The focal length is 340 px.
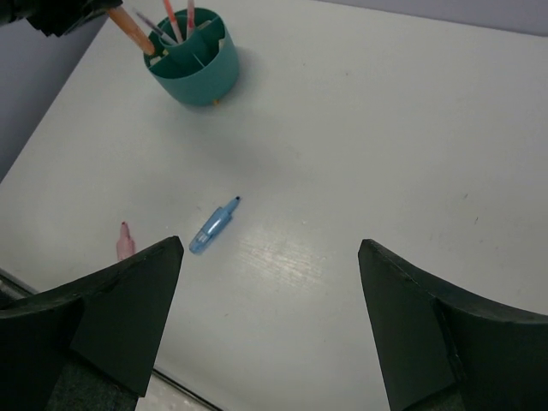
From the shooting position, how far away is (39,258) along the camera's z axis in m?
0.593

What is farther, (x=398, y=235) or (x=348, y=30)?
(x=348, y=30)

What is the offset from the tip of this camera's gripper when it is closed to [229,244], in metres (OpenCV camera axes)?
(-0.075, 0.046, 0.376)

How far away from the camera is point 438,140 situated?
1.663 feet

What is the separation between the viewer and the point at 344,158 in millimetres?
530

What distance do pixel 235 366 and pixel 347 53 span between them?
0.539 metres

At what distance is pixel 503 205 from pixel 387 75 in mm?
272

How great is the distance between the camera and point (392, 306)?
0.344 feet

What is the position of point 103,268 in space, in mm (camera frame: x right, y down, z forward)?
(-299, 110, 560)

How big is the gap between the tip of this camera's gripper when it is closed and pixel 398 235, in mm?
371

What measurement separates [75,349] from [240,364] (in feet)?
1.435

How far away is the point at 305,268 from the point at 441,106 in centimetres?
32.9

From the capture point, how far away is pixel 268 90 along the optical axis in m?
0.601

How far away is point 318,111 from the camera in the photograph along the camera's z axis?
566mm

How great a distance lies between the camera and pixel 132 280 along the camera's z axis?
10.2 centimetres

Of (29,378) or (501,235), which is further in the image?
(501,235)

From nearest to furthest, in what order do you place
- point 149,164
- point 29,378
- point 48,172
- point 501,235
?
point 29,378, point 501,235, point 149,164, point 48,172

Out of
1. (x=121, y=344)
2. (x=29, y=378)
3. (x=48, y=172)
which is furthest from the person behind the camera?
(x=48, y=172)

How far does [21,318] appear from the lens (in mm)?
61

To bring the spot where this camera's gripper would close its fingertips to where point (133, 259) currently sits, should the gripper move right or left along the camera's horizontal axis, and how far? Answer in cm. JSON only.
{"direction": "left", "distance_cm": 4.4}

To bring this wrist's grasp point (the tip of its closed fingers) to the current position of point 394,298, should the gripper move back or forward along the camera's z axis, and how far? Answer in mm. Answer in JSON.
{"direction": "back", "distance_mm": 46}

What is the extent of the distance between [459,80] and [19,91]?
0.841m

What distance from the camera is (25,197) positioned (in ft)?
2.111

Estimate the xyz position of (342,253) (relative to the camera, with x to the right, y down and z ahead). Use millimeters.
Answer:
(89, 72, 485)

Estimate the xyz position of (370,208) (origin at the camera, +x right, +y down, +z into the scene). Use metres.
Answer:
(0.131, 0.008, 0.497)

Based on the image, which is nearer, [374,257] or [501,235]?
[374,257]

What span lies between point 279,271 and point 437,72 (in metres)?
0.409
